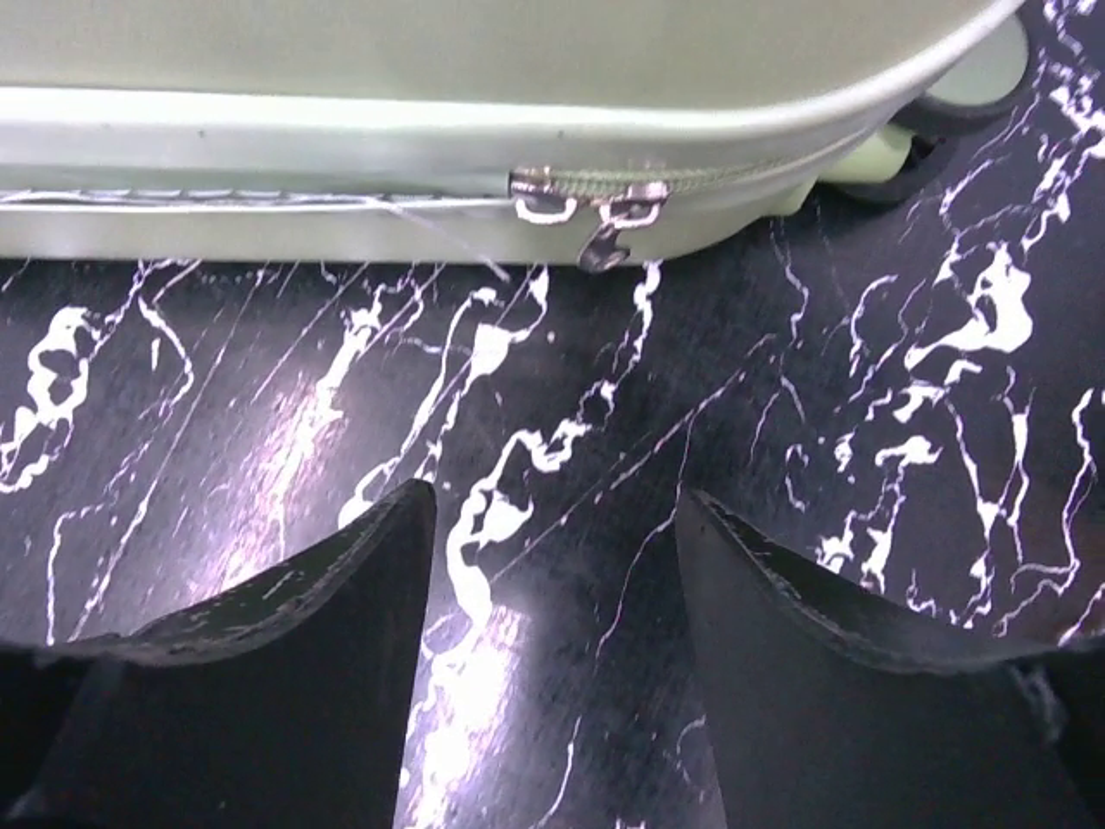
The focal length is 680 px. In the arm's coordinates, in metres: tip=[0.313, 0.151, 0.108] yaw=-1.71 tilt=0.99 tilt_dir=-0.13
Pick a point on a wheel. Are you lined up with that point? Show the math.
Wheel: at (979, 90)
Going straight down, the gripper lands at: (560, 507)
Gap right in the image ≈ 0.127 m
Gap up in the image ≈ 0.122 m
Image right, in the arm's axes = (cos(yaw), sin(yaw)) = (cos(-1.71), sin(-1.71)) = (-0.139, -0.990)
Image up, in the arm's axes = (-sin(yaw), cos(yaw)) = (0.990, -0.139)
Move = gap right × image right + gap up × image up = 0.127 × (-0.139, -0.990) + 0.122 × (0.990, -0.139) = (0.103, -0.143) m
New position = tip + move = (0.313, 0.151) + (0.103, -0.143) = (0.416, 0.008) m
Length of the move = √(0.103² + (-0.143)²) = 0.176 m
Lined up (within 0.02 m)? 0.176 ≥ 0.02, so no
